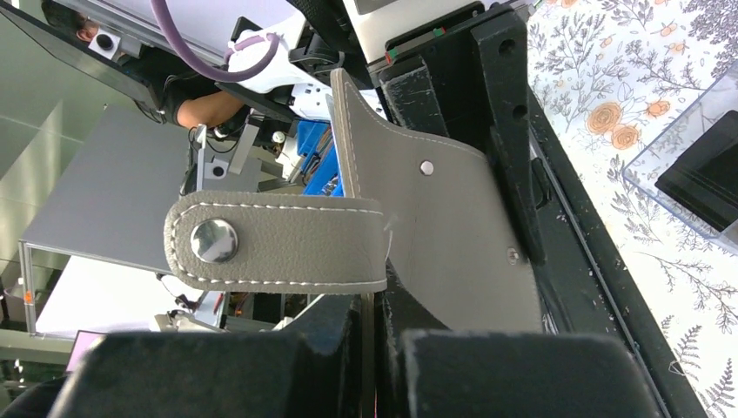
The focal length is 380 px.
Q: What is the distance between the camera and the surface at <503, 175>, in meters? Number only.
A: 0.191
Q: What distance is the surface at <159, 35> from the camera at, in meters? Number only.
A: 0.666
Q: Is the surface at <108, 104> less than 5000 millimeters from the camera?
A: yes
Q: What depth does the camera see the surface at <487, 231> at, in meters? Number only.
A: 0.182
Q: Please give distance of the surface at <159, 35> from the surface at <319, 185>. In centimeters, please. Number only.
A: 43.5
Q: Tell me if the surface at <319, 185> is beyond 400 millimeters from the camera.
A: yes
